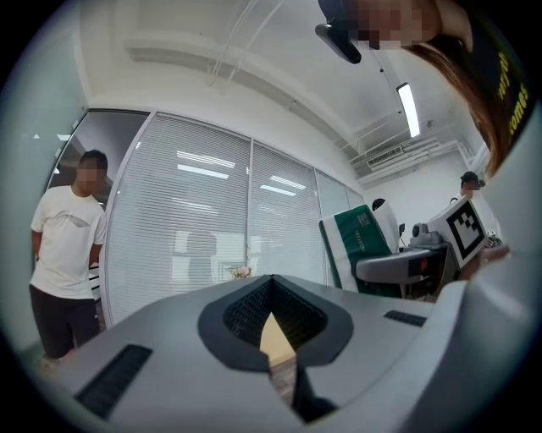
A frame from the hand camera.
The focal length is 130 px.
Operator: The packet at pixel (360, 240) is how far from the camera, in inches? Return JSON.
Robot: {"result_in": 5.3}
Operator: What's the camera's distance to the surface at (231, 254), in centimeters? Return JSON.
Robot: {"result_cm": 94.8}
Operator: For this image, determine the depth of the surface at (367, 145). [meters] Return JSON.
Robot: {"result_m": 2.566}
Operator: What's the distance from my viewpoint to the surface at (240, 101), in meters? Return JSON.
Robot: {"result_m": 1.360}
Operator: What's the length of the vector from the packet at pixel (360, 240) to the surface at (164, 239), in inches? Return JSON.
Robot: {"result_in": 40.4}
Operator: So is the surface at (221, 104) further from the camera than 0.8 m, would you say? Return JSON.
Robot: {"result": true}
